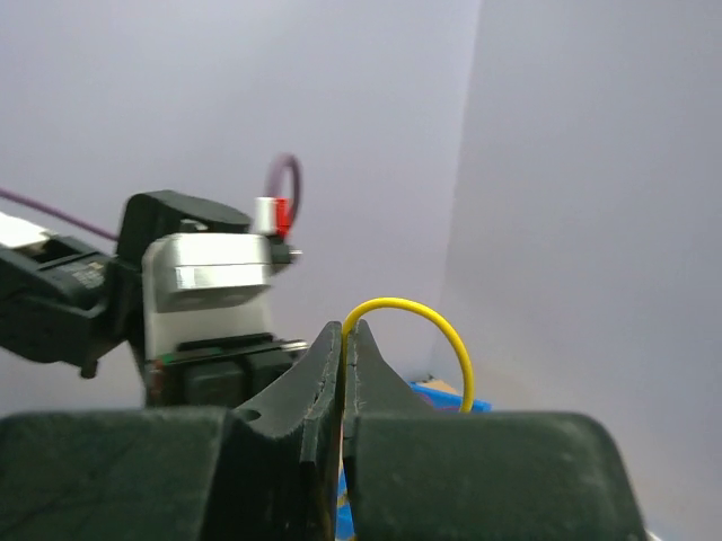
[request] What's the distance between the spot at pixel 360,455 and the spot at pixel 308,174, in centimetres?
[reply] 73.6
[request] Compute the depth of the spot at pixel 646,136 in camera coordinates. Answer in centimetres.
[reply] 56.8
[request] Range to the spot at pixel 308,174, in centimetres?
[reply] 74.1
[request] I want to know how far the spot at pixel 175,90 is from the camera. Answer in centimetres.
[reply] 61.4
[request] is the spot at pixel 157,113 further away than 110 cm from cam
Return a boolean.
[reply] False
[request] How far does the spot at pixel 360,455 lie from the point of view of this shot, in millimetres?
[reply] 33
